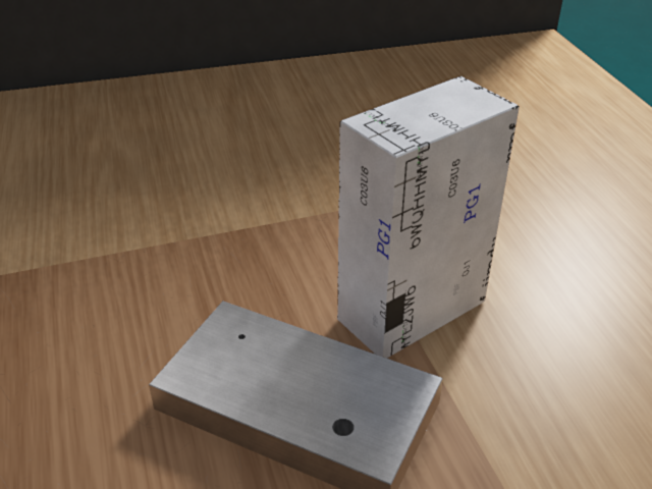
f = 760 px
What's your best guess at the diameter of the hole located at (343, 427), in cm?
1.3

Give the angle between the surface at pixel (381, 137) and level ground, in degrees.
0

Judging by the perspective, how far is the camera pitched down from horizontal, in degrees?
38

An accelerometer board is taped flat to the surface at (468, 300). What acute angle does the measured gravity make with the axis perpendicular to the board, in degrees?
90

